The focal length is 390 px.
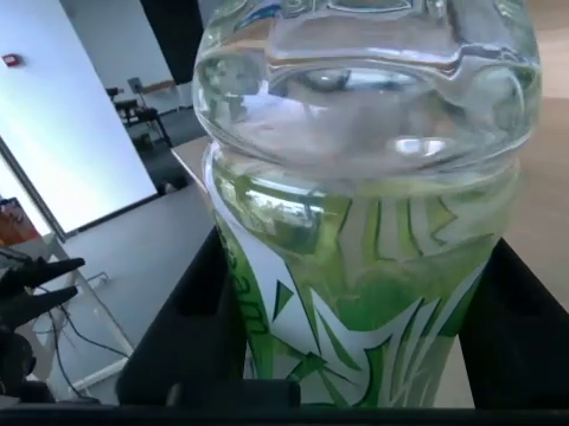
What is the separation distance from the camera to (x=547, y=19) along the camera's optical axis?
0.52m

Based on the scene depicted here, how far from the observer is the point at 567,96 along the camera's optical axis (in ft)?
1.77

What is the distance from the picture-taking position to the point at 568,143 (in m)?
0.43

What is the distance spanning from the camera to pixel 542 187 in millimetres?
372

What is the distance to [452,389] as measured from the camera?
0.712ft

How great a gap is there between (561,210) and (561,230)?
3.4cm

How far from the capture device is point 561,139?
44.5cm

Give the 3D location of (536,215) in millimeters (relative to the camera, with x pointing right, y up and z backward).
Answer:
(232, -3, -336)

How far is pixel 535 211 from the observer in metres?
0.34

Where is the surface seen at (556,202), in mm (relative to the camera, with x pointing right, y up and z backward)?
(256, 9, -342)

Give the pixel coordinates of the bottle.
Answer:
(363, 225)

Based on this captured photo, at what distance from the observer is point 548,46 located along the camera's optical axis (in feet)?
1.75
